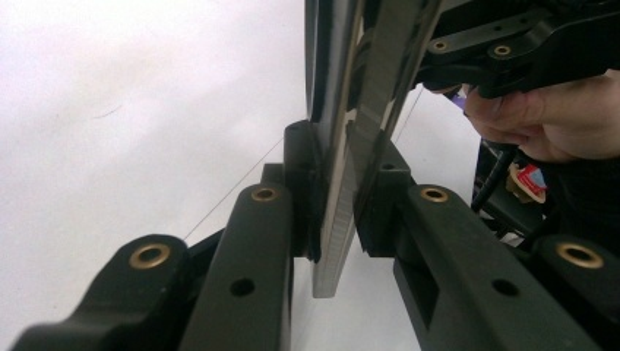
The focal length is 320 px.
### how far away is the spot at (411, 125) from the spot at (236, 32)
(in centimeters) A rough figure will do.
Best guess: 23 cm.

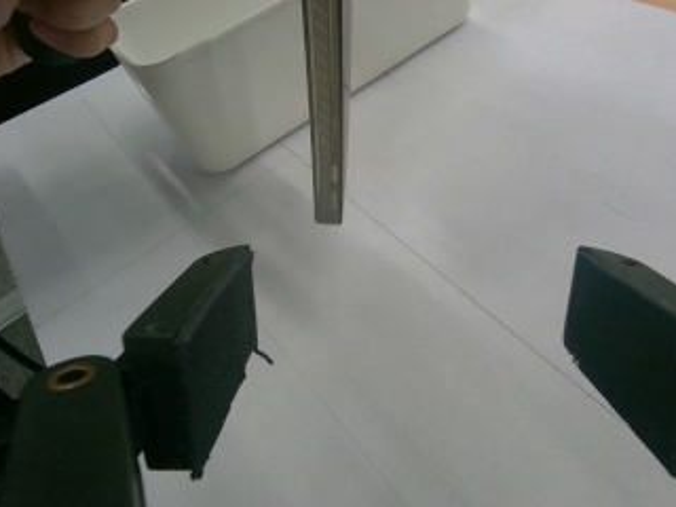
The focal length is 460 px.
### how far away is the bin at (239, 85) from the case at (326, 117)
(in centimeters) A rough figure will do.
Best guess: 17 cm.

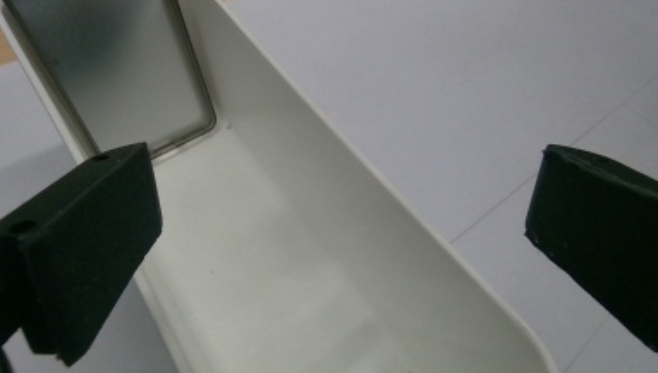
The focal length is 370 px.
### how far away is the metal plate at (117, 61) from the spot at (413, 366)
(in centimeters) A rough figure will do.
Best guess: 24 cm.

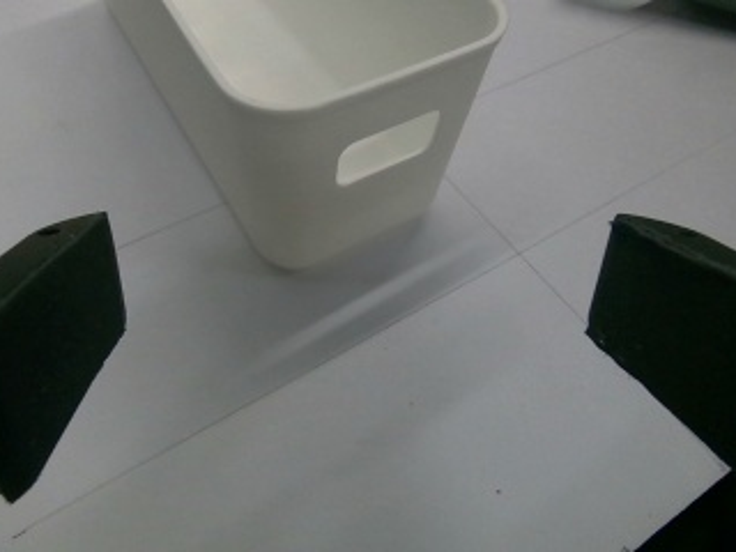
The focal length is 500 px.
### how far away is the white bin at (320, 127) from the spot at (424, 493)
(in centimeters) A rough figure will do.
Best guess: 13 cm.

